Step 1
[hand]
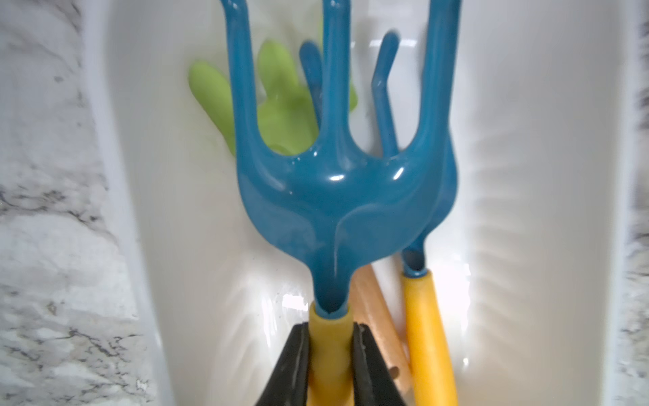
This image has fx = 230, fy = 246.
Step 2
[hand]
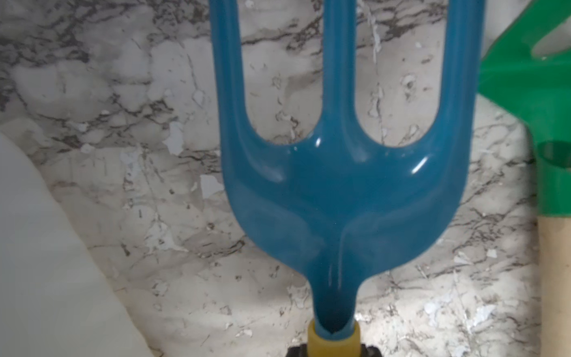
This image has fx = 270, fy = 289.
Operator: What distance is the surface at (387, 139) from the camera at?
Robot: Roughly 11.3 centimeters
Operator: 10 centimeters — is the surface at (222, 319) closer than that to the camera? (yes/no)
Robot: No
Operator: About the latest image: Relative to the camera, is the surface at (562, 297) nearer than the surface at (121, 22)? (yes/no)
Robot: Yes
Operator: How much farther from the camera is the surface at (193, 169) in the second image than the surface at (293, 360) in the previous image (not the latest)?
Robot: 5.7 centimeters
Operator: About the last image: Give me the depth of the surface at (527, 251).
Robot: Roughly 10.7 centimeters
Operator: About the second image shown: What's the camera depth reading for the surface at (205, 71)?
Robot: Roughly 12.4 centimeters
